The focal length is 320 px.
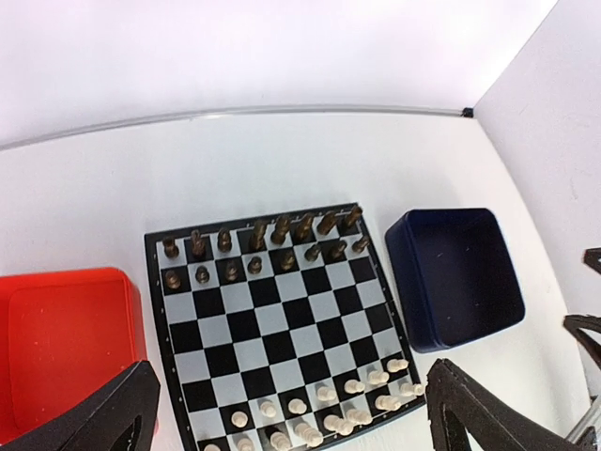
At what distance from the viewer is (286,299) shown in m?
0.351

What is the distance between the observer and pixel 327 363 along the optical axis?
1.075 ft

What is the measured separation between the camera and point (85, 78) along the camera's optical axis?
361 millimetres

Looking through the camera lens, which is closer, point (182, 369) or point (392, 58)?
point (182, 369)

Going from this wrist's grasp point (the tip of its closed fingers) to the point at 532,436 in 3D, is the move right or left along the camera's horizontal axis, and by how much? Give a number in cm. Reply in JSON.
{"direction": "right", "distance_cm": 5.3}

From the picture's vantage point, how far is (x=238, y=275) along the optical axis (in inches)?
13.87

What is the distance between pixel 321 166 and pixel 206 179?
17.0 cm

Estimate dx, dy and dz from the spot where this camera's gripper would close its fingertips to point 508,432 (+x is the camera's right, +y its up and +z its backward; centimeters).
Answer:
(4.8, 0.6, 4.5)

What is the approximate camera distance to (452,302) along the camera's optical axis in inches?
16.21

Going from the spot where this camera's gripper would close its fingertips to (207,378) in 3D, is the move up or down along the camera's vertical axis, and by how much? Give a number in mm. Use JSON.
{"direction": "down", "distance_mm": 110}

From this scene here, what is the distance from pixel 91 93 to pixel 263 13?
27.6cm

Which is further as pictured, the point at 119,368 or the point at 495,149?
the point at 495,149

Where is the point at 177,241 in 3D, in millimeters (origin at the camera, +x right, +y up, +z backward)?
(-132, -24, -354)

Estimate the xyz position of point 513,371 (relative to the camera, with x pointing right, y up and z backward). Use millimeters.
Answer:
(349, -237, -380)

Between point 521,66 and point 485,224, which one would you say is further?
point 521,66

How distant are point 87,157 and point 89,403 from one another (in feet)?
1.421

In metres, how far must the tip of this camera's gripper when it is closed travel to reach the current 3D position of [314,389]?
0.254

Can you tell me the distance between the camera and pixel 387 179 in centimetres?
48.7

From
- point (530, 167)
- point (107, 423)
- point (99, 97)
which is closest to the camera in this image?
point (107, 423)

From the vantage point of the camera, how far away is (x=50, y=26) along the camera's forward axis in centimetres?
26.9

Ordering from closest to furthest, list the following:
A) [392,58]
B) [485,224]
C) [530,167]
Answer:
1. [485,224]
2. [392,58]
3. [530,167]

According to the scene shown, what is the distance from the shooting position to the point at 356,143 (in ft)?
1.671

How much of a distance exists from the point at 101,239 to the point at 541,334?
70.5 centimetres

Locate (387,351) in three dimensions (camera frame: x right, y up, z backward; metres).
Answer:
(0.114, -0.156, -0.347)

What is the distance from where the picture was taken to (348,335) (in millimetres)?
347

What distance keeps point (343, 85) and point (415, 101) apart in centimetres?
19.0

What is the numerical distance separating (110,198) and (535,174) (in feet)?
2.564
